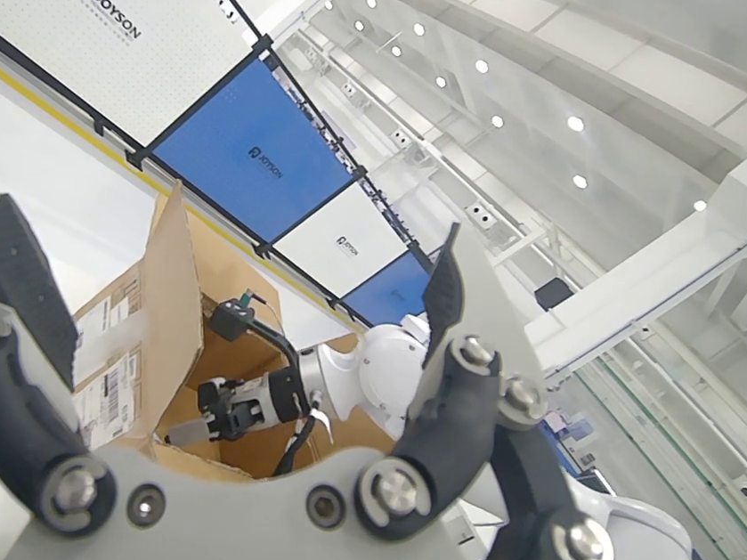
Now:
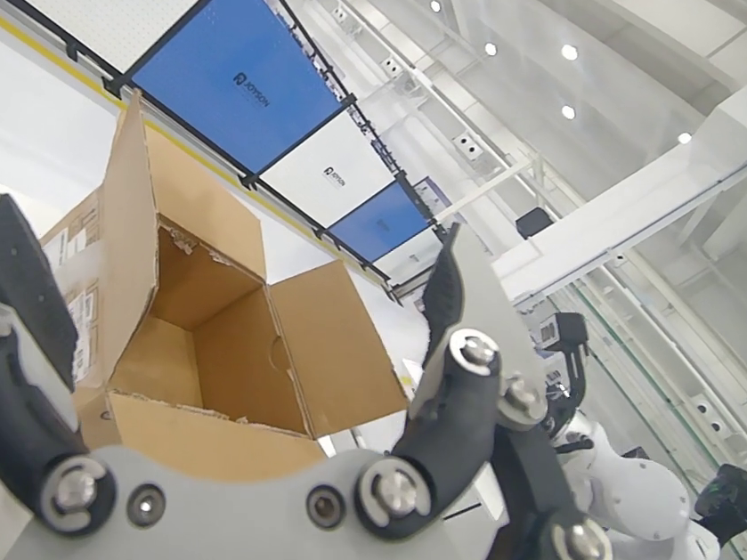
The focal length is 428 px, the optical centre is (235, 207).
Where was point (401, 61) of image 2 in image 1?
[409, 133]
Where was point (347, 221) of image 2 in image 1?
[361, 291]
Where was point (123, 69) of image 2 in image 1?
[145, 143]
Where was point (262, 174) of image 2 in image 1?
[275, 244]
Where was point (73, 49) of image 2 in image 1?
[100, 125]
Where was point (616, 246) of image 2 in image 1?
[641, 317]
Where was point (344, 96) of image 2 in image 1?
[354, 167]
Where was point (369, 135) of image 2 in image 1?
[379, 205]
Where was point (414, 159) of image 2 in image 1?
[427, 229]
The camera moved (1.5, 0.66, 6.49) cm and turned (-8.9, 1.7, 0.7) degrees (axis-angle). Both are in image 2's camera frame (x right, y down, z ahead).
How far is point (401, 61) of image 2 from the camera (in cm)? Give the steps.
Match in image 1: (409, 133)
Lens distortion: small
With the camera's turn undone = (409, 133) rotated by (8.9, -1.7, -0.7) degrees = (400, 61)
Shift in x = 400 - 401 = -1 px, too small to triangulate
Depth by eye ≈ 785.7 cm
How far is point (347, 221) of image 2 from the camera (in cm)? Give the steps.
Match in image 1: (361, 291)
Lens distortion: small
With the camera's turn undone = (361, 291) rotated by (8.9, -1.7, -0.7) degrees = (346, 222)
Shift in x = 346 - 347 = -1 px, too small to triangulate
Depth by eye ≈ 480.9 cm
